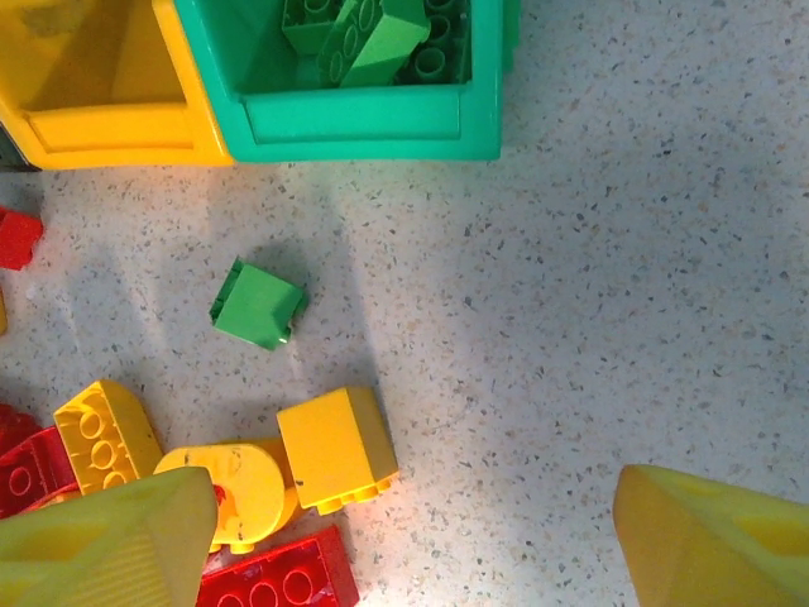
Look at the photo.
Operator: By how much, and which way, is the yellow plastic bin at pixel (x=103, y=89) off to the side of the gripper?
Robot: 17.6 cm left
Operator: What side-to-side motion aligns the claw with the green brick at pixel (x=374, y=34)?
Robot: 1.4 cm left
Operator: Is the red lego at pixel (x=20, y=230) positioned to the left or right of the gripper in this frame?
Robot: Left
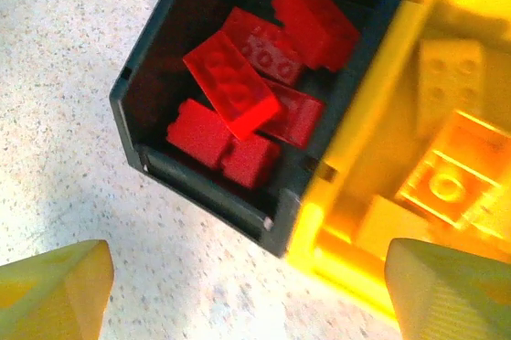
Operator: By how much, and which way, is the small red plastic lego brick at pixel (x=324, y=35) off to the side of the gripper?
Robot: 4.3 cm right
